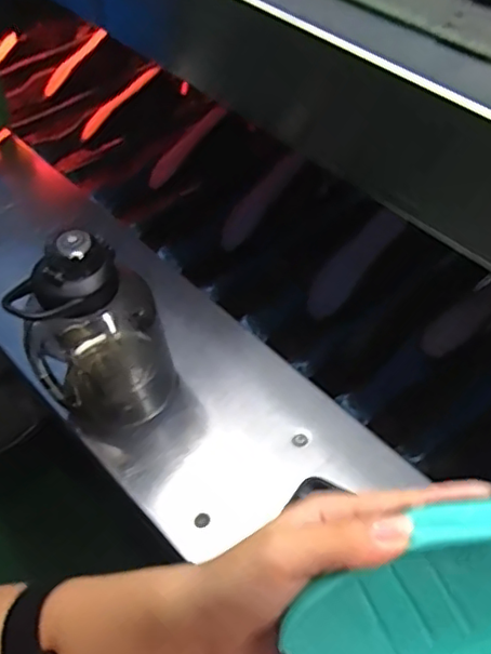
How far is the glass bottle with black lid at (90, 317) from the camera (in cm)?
64.3
